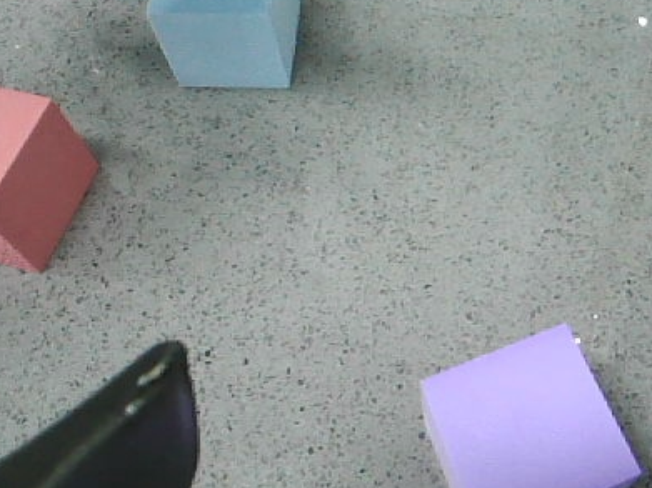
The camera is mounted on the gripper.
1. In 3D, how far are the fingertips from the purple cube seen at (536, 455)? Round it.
approximately 19cm
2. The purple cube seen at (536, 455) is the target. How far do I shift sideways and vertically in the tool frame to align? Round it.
right: 3cm / down: 13cm
